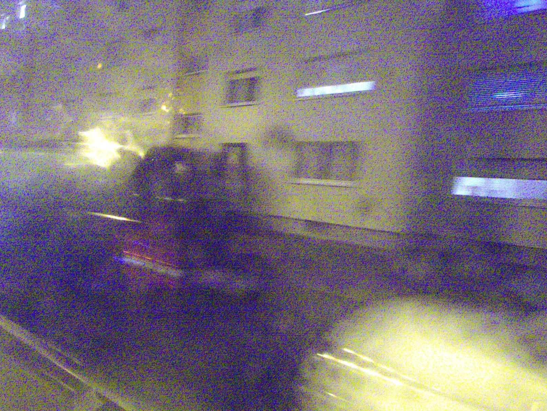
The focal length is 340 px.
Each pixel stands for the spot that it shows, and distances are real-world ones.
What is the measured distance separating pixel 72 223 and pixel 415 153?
31.5ft

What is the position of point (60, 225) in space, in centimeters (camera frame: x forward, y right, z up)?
(281, -177, -16)

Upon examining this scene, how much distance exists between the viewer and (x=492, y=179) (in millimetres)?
10875

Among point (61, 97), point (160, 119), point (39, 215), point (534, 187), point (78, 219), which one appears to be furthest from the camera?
point (61, 97)

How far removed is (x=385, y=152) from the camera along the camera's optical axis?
989 centimetres

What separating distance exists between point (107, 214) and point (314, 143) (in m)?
9.63

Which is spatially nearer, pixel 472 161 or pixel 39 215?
pixel 39 215

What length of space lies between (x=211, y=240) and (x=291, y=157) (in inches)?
369

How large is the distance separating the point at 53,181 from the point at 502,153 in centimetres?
1168

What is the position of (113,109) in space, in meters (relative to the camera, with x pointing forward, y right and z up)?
(19.05, -8.90, 5.13)

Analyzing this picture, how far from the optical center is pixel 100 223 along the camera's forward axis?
2583 mm

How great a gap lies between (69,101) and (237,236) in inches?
943

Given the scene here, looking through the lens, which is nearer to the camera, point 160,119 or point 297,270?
point 297,270

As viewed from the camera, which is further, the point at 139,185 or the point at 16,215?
the point at 16,215

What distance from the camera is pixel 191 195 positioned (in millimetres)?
3148

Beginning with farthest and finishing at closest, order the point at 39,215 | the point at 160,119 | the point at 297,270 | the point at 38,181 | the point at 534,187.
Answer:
1. the point at 160,119
2. the point at 534,187
3. the point at 297,270
4. the point at 38,181
5. the point at 39,215

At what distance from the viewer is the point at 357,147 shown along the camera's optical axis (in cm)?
1118

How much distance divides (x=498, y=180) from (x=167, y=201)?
1160cm

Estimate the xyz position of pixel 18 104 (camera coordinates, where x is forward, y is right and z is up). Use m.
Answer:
(26.99, -20.10, 7.59)

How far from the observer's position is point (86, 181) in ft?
10.4

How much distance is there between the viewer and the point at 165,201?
242cm

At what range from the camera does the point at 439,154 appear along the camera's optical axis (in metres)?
11.4

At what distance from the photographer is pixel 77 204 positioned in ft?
9.60
